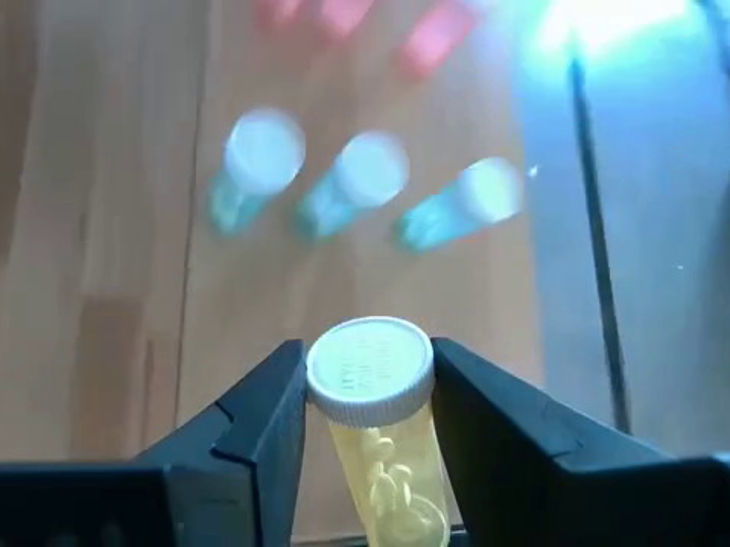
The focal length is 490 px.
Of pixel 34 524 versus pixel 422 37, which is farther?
pixel 422 37

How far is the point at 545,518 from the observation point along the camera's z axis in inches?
2.47

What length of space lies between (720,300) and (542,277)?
0.961 metres

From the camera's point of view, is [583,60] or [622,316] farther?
[583,60]

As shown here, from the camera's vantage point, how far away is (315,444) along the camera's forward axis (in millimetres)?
216

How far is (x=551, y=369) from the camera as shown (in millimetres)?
1607

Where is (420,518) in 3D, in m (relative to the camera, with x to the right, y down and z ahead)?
(0.012, 0.055, 0.111)

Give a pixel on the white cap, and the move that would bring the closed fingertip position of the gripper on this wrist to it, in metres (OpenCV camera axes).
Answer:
[371, 369], offset (-0.001, 0.000, -0.015)

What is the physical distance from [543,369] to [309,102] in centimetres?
19.7

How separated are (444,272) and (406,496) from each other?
0.570 ft

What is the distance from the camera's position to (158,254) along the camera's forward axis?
0.341m

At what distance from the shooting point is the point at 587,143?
6.282 ft

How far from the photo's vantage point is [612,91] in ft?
6.723

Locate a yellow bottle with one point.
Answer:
(374, 409)

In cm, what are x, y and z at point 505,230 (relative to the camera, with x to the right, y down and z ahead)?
(8.3, -2.6, 29.9)

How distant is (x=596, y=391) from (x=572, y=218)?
0.597 m

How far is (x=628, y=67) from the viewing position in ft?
7.007

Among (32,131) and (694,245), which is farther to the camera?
(694,245)

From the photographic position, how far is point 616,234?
1.883 metres
